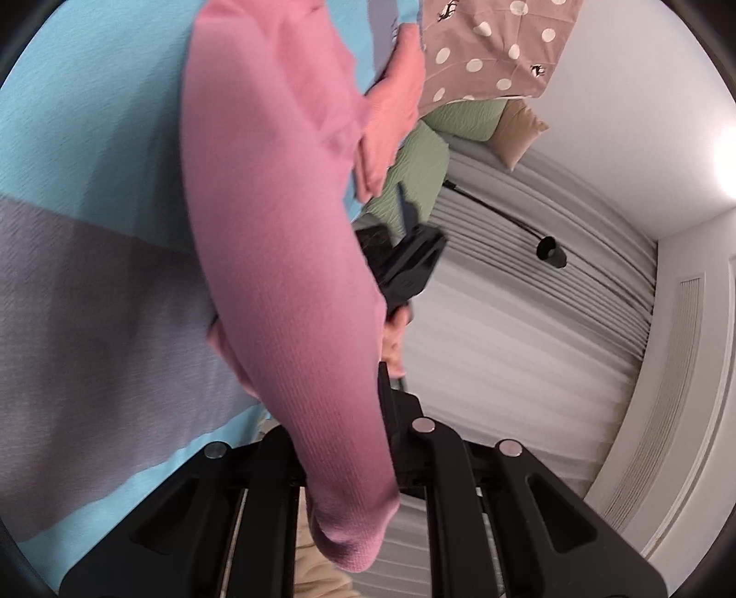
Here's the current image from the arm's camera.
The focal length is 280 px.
I want to know how far the folded coral cloth @ [396, 106] is from the camera. Answer in feet. A rough figure will do. Leave out the unit. -> 1
Please tell me the depth of point [525, 154] as seen from the camera. Answer in feet. A rough figure will do. Leave out the unit. -> 4
Judge whether point [310, 375] lies more than 0.5 feet away from the camera. -> Nope.
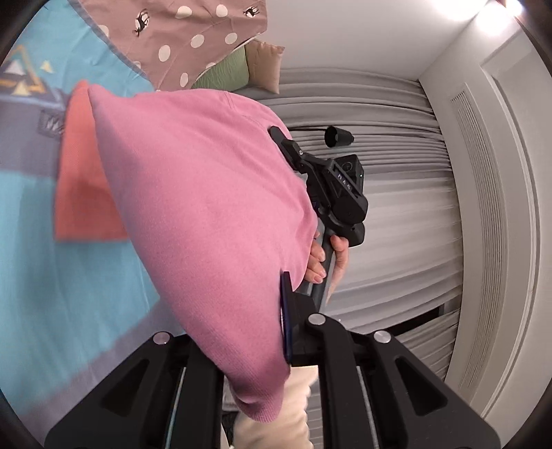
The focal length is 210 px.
I want to know how far point [424, 77] is from the camera. Answer in feet. A rough figure will do. Leave out the unit. -> 4
Please tell me the depth of point [370, 97] as seen from the camera. Answer in feet. A rough figure will do. Leave out the unit. -> 4
Judge whether point [355, 314] lies more than 2 feet away from the camera. -> Yep.
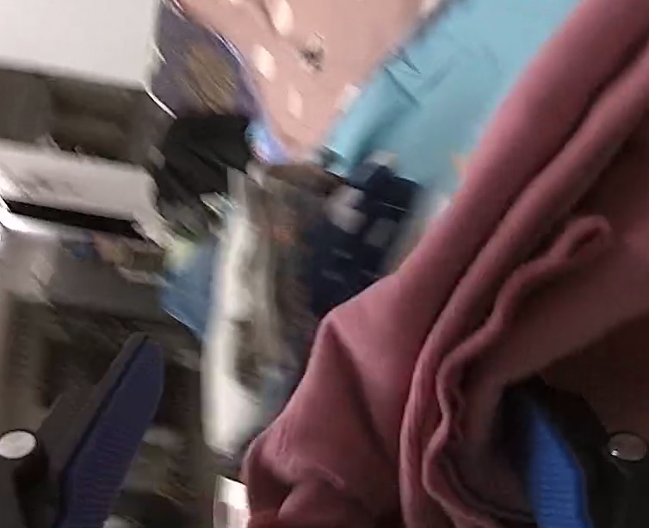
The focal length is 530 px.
I want to know how far point [11, 214] is from the camera. Answer in feet. A rough figure will do. Leave out the unit. -> 13
Please tell me the depth of point [106, 24] as seen from the camera. Answer in feet. A rough figure will do. Leave out the unit. -> 5
Judge whether point [101, 350] lies more than 8 feet away from the camera. -> Yep.
